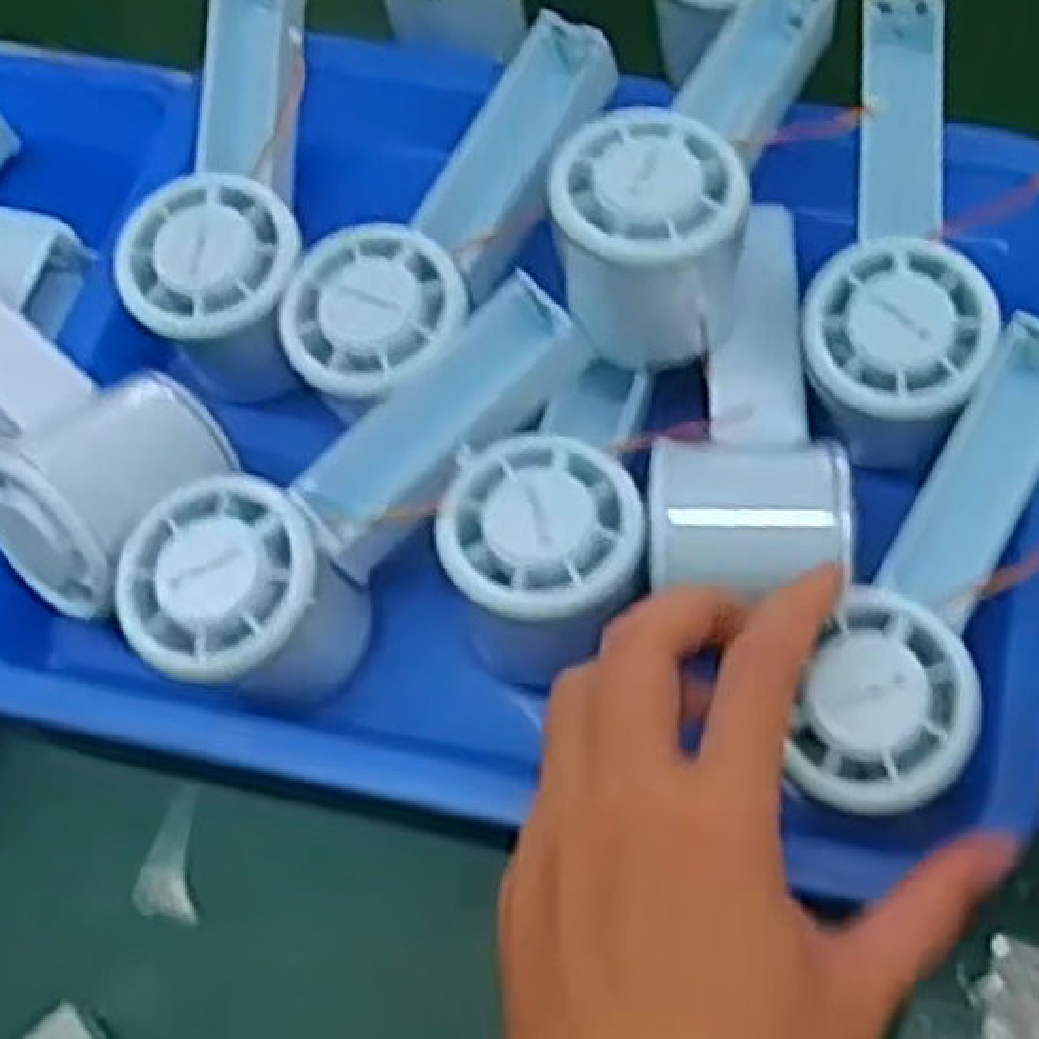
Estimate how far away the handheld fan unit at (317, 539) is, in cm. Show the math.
Opposite edges: (129, 647), (590, 349)
True span ≈ 16.5 cm
Apparent span = √((590 − 129)² + (647 − 349)²) = 549 px
Focal length ≈ 1410 px
Depth = focal length × true span ÷ apparent span = 1410 × 16.5 ÷ 549 = 42.4 cm
